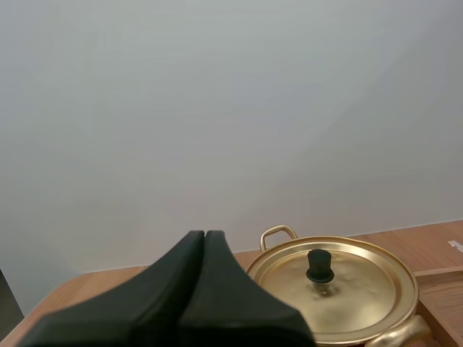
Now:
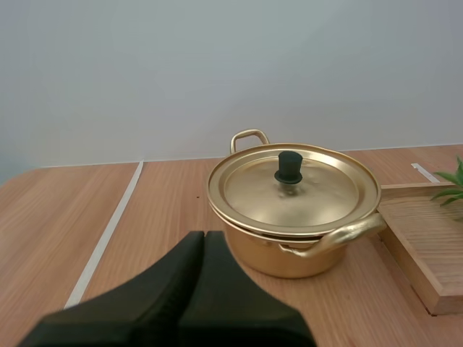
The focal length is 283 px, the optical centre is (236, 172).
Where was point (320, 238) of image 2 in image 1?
[362, 346]
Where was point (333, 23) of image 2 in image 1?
[340, 121]
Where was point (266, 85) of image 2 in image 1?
[288, 180]
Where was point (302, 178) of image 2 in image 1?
[334, 276]
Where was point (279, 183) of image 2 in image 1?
[312, 282]
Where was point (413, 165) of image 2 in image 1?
[450, 243]
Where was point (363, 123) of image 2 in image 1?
[388, 204]
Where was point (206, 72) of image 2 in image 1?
[232, 174]
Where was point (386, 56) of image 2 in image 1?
[396, 142]
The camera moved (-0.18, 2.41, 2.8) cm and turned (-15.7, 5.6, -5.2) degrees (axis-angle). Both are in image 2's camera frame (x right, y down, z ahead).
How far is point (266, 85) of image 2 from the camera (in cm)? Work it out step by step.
Same point in image 1: (288, 180)
Lens distortion: small
Without the rotation = (288, 180) rotated by (15.7, -5.6, 5.2) degrees = (263, 105)
Disparity in y = 105 − 85 = 20 px
Pixels from centre = 105 − 172 = -67 px
Depth = (focal length × move down − pixels from centre × move ahead) ÷ disparity = (283 × 2.41 − (-67) × 2.8) ÷ 20 = (682.03 − (-187.6)) ÷ 20 = 869.63 ÷ 20 = 43.5 cm
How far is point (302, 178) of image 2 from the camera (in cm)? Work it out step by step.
Same point in image 1: (334, 276)
Lens distortion: small
Without the rotation = (334, 276) rotated by (15.7, -5.6, 5.2) degrees = (293, 199)
Disparity in y = 199 − 178 = 21 px
Pixels from centre = 199 − 172 = 27 px
Depth = (focal length × move down − pixels from centre × move ahead) ÷ disparity = (283 × 2.41 − 27 × 2.8) ÷ 21 = (682.03 − 75.6) ÷ 21 = 606.43 ÷ 21 = 28.9 cm
